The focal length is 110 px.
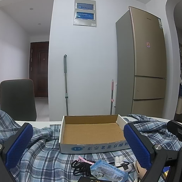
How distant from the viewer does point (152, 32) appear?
101.2 centimetres

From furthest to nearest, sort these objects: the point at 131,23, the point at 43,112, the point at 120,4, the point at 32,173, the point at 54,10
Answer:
the point at 43,112 → the point at 120,4 → the point at 54,10 → the point at 131,23 → the point at 32,173

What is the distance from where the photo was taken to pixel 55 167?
7.87 inches

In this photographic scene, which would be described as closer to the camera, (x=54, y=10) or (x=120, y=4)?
(x=54, y=10)

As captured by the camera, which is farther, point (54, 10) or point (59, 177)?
point (54, 10)

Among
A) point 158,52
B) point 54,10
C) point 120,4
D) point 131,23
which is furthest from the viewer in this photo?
point 120,4

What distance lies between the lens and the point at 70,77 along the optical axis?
1.421 meters

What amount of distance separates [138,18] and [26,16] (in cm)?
263.6

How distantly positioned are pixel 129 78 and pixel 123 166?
109.9 cm

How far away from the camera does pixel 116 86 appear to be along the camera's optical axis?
61.37 inches

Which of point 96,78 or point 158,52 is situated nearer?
point 158,52

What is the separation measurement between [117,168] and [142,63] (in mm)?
1093

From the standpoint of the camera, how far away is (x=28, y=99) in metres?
0.952

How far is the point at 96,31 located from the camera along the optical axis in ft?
4.551

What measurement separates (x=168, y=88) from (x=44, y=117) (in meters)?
2.504

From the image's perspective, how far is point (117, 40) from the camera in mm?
1429

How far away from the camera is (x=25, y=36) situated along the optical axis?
2.971 meters

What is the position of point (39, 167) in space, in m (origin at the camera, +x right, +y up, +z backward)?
(-0.118, -0.188, -0.194)

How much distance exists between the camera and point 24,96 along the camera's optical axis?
0.909 meters

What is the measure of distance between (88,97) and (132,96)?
24.27 inches

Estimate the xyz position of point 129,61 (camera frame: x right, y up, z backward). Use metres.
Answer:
(0.444, 0.332, -1.159)

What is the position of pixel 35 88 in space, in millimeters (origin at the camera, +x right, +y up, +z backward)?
(-2112, 105, -3782)

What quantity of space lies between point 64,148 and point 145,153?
250 mm
